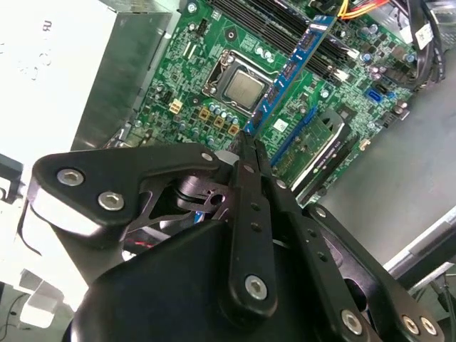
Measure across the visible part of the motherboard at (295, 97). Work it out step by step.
True size ≈ 25.0 cm
Opposite edges: (164, 54), (387, 127)
Size in the image = √((387 − 164)² + (127 − 54)²) = 235 px
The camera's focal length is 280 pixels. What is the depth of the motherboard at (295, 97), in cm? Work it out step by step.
Distance from the camera = focal length × true size / size in the image = 280 × 25.0 / 235 = 29.8 cm
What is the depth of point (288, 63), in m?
0.189
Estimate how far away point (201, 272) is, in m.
0.071
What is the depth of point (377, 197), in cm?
28.0
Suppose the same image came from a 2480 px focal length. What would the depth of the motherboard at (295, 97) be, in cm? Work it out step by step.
Distance from the camera = focal length × true size / size in the image = 2480 × 25.0 / 235 = 263.8 cm
